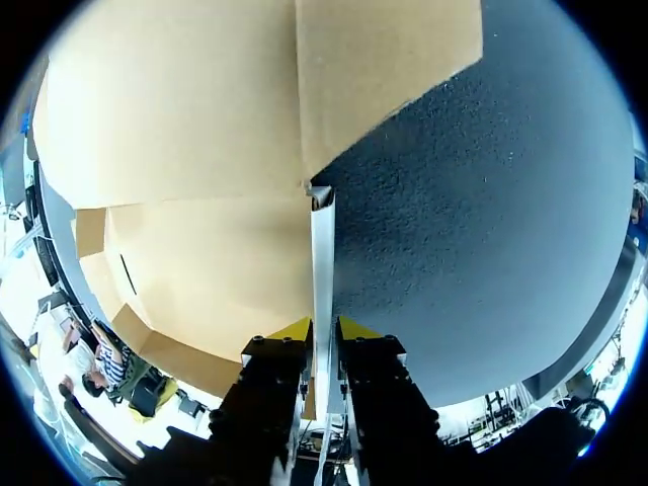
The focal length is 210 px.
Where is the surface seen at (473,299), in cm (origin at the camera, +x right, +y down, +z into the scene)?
(9.4, 3.6, 10.9)

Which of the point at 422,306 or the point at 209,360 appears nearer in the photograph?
the point at 422,306

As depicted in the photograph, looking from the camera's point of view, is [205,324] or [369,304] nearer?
[369,304]

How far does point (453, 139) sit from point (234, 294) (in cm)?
14.2

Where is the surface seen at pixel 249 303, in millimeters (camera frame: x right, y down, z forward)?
(-46, 36, 119)

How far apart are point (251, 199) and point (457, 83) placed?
11.1cm

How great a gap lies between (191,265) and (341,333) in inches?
3.86

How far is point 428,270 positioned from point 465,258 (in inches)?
0.89

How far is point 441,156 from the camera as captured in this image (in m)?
0.078

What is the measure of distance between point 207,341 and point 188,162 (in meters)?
0.142

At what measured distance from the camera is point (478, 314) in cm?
11.4

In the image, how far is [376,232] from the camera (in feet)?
0.321

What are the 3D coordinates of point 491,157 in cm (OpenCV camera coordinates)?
(7.9, -4.1, 7.3)

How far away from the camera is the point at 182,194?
0.315ft

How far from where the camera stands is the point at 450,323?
120 millimetres

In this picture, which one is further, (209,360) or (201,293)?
(209,360)

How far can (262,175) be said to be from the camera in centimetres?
8.9

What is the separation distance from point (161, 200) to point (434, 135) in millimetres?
150

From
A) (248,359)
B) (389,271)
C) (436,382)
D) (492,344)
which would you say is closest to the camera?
(248,359)

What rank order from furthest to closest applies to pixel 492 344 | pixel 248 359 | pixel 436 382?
pixel 436 382 > pixel 492 344 > pixel 248 359

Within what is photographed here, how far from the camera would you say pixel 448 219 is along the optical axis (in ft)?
0.295

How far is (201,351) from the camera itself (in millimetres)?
151

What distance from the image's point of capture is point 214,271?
11.3cm
